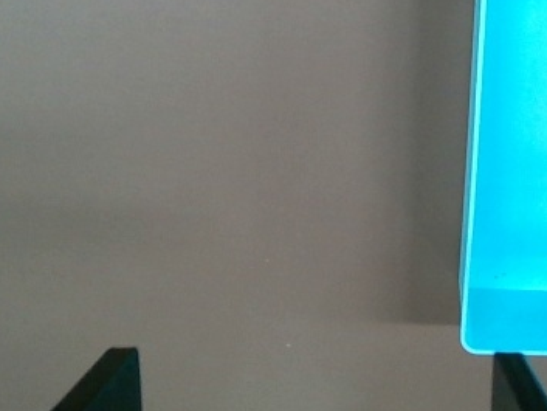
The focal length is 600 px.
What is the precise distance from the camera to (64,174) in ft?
2.05

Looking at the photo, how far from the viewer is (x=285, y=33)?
21.21 inches

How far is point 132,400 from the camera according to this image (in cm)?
15.5

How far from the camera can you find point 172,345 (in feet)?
2.19

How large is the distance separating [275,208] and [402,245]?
0.425ft

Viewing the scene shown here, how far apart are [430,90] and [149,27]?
0.870ft

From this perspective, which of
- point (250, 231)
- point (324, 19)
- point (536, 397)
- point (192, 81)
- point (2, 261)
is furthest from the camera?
point (2, 261)

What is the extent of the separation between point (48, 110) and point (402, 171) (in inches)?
13.59

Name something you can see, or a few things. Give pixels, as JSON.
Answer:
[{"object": "turquoise bin", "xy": [476, 160]}]

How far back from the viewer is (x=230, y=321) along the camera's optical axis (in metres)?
0.65

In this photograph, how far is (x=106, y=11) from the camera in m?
0.56

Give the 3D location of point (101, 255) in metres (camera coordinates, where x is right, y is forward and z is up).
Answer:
(-0.172, 0.648, -0.049)

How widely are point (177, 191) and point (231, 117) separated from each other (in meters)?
0.09

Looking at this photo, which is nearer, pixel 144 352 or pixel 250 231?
pixel 250 231

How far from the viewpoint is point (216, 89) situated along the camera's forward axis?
0.57 metres

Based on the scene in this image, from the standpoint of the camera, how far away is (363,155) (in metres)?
0.56

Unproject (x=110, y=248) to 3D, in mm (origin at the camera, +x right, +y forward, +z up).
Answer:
(-162, 644, -42)

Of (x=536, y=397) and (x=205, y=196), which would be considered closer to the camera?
(x=536, y=397)
